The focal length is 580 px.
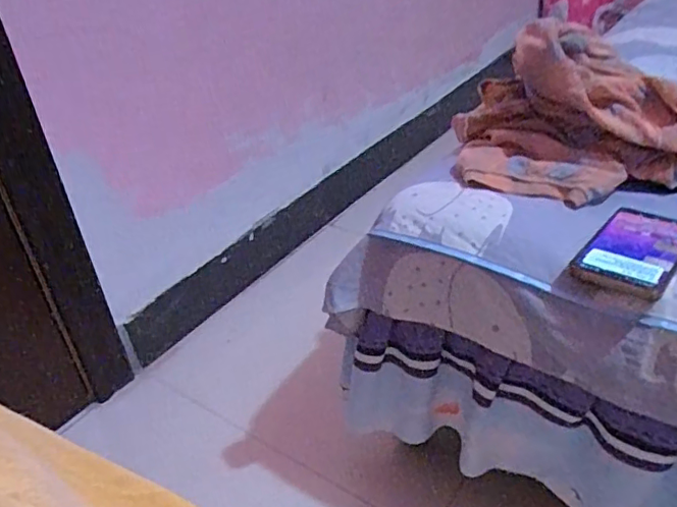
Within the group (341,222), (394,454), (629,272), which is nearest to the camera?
(629,272)

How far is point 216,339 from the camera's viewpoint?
115.8 centimetres

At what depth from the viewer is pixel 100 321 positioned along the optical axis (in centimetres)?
97.5

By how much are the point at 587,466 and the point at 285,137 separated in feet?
3.00

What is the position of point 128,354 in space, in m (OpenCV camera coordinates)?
(-0.379, 0.183, 1.026)

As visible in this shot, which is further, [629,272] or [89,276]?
[89,276]

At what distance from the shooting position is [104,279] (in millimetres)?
998

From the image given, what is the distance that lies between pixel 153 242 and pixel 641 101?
0.79 m

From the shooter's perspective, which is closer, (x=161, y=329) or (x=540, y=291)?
(x=540, y=291)

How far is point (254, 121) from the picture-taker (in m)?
1.19

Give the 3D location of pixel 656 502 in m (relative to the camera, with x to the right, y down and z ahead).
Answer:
(0.322, 0.254, 0.590)

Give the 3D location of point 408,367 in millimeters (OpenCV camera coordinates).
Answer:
(82, 135, 683)

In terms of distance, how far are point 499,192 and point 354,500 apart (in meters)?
0.48

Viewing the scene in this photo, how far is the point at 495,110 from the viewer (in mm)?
738

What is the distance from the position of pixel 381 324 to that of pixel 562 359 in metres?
0.20

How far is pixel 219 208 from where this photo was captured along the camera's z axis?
115.1 centimetres

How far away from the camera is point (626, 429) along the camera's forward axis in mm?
557

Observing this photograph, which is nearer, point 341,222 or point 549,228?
point 549,228

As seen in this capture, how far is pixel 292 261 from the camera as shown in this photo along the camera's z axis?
131.6 centimetres

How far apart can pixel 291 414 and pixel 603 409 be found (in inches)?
20.07

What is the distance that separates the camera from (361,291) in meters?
0.65

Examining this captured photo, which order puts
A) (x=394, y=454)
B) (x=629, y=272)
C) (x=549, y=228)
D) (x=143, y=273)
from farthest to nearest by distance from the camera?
(x=143, y=273)
(x=394, y=454)
(x=549, y=228)
(x=629, y=272)

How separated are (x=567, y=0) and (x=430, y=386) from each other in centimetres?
200.5
